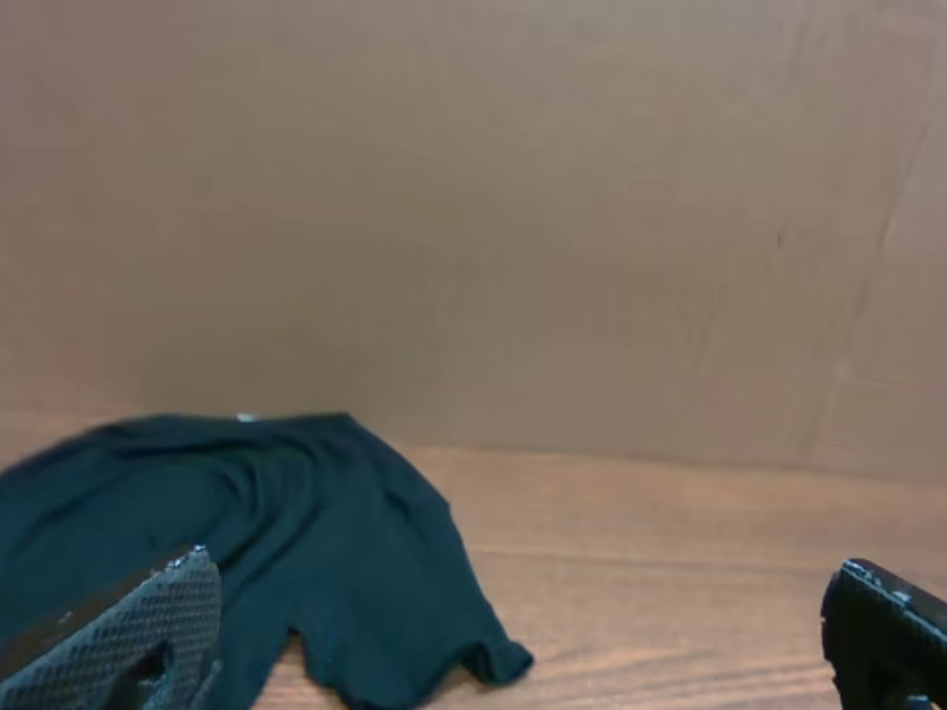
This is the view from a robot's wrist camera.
| the dark fabric at pixel (316, 515) from gripper fingertips | 43 cm |
